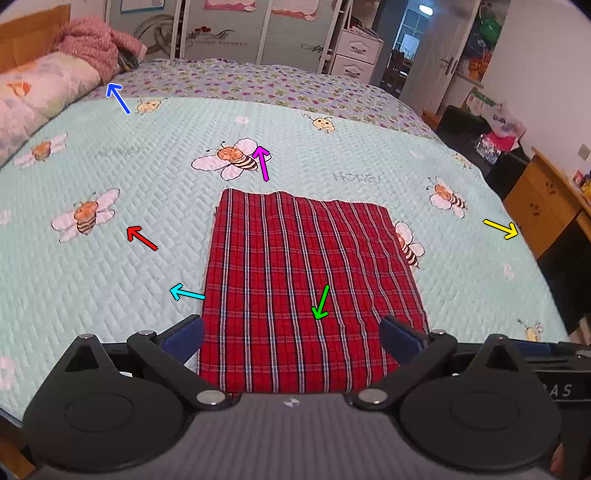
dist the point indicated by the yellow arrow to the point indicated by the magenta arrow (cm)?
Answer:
79.5 cm
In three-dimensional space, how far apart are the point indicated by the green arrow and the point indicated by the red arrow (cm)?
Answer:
31.9 cm
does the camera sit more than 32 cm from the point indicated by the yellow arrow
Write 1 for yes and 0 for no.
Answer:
1
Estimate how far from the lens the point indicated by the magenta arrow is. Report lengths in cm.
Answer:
61.8 cm
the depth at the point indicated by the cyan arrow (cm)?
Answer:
33.9 cm
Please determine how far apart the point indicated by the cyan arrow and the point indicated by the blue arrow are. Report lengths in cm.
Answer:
109.8 cm
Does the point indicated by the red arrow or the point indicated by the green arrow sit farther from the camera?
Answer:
The point indicated by the red arrow
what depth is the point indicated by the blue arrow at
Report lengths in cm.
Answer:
83.8 cm
